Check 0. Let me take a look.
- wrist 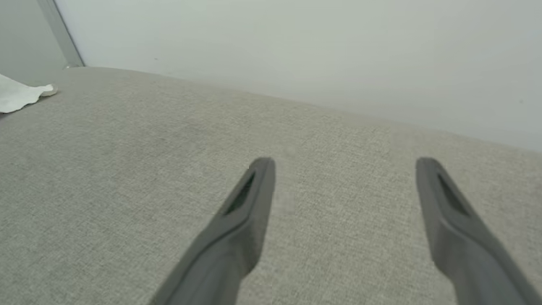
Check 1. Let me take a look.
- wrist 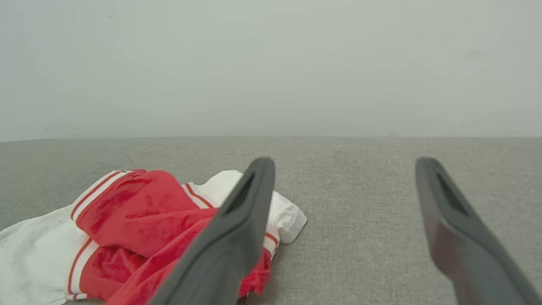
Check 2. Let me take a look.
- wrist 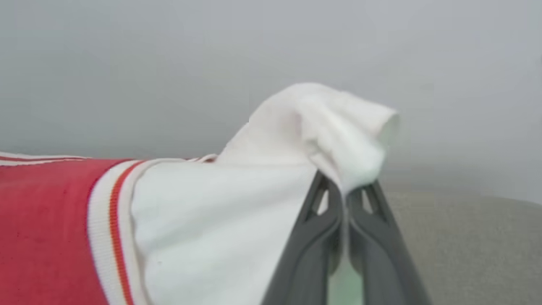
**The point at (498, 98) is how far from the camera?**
Roughly 0.457 m.

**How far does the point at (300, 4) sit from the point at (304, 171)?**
Roughly 0.393 m.

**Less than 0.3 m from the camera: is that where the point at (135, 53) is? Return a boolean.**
False

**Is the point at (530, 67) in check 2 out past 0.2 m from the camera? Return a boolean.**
True

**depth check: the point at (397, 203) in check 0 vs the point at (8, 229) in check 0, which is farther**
The point at (8, 229) in check 0.

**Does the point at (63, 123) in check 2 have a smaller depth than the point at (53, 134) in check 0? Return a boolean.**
False

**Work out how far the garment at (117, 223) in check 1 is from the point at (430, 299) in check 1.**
Roughly 0.270 m.

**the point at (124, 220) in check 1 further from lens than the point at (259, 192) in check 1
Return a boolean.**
True

